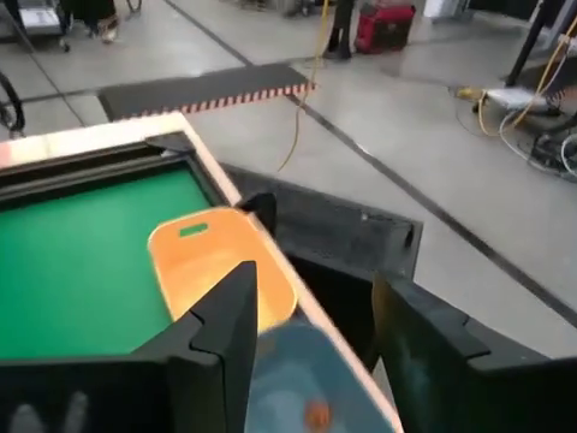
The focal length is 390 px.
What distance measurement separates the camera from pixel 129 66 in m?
2.730

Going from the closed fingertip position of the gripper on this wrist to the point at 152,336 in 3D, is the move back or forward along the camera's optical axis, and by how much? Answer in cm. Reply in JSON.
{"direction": "forward", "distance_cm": 25.8}

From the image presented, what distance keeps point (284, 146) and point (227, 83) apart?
79.6 centimetres

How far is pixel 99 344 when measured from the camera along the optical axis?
1.165ft

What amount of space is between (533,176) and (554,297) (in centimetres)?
89.8

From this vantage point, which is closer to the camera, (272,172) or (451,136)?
(272,172)

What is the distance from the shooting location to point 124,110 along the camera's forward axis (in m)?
2.260

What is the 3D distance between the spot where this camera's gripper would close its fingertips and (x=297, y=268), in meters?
0.752

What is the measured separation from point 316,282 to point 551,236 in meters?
1.503

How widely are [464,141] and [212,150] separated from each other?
1.522 metres

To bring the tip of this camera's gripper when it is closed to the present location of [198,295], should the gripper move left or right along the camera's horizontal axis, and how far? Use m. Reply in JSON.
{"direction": "left", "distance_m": 0.101}

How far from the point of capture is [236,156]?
2.036 metres

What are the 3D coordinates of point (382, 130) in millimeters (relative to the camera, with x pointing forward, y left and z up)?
(2386, -572, 524)

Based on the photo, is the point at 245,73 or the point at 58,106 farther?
the point at 245,73

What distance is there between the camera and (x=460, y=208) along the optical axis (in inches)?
75.08

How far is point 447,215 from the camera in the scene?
185.4cm

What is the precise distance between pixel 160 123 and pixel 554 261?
175.0 cm

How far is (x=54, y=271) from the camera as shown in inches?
16.16

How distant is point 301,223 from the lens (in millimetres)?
914

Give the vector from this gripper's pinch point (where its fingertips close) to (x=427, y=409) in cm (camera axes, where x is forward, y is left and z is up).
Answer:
(-3.6, -1.8, -1.8)

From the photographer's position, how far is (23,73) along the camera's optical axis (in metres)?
2.503

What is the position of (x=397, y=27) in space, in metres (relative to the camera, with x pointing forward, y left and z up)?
(3.245, -0.902, 1.575)

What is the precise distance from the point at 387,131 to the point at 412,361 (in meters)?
2.433

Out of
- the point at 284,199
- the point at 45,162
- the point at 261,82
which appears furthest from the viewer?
the point at 261,82

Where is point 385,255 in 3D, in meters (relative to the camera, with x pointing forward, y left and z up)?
(0.864, -0.213, -0.086)

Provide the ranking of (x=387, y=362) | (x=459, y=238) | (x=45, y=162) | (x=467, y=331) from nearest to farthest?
(x=467, y=331) < (x=387, y=362) < (x=45, y=162) < (x=459, y=238)

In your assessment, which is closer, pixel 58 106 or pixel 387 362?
pixel 387 362
